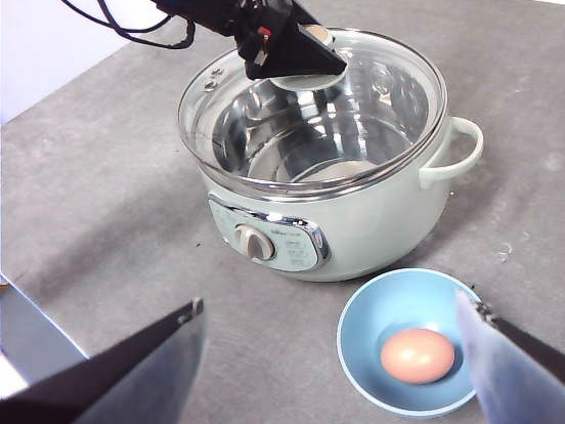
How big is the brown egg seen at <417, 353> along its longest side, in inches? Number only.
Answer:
2.3
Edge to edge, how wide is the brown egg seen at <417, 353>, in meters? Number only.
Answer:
0.042
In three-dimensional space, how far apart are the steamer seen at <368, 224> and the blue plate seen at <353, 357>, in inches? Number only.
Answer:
4.2
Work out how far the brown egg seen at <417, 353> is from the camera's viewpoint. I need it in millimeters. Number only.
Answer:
364
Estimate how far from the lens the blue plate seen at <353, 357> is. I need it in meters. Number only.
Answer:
0.369
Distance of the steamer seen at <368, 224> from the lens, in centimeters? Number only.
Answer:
37.8
